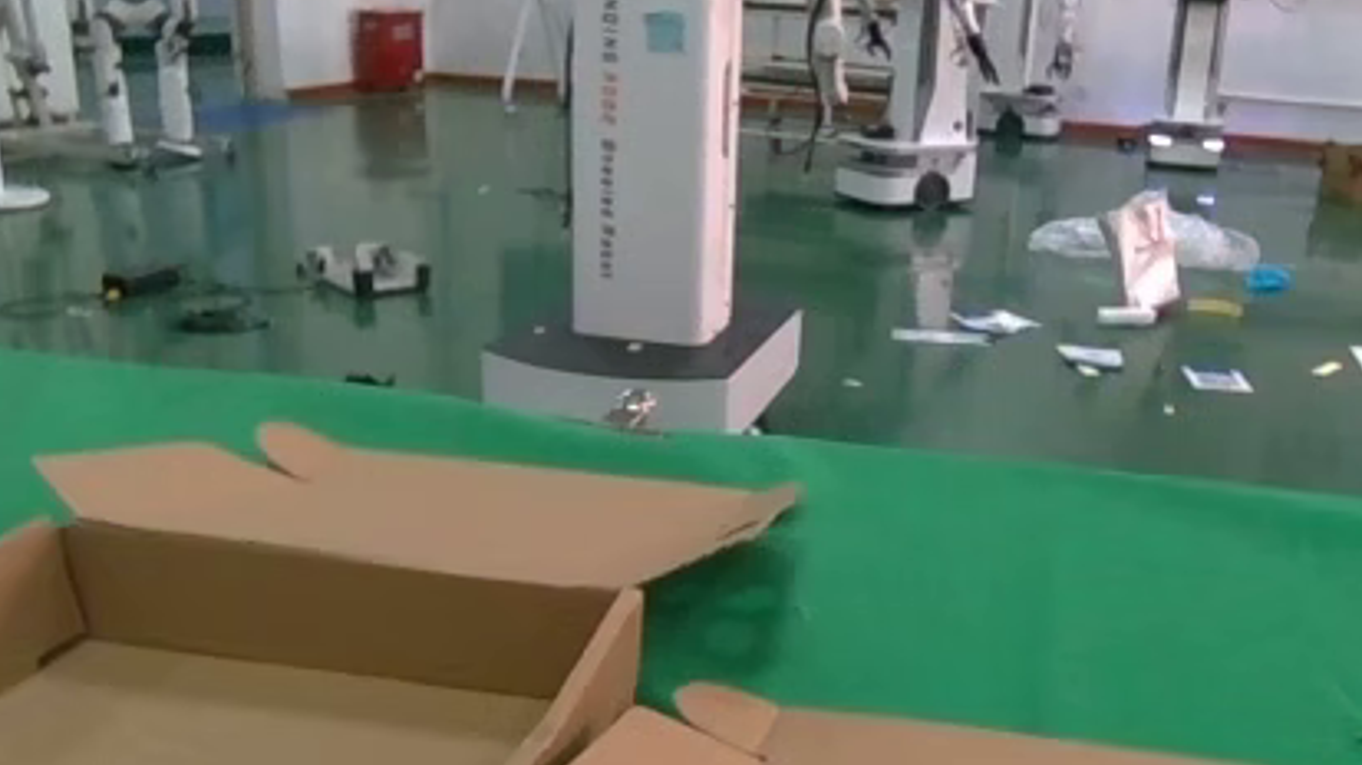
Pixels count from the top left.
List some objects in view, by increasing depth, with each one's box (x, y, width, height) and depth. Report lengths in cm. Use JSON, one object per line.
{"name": "clear plastic bag", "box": [1029, 211, 231, 63], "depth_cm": 497.5}
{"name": "red box", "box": [353, 10, 72, 82], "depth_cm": 670.0}

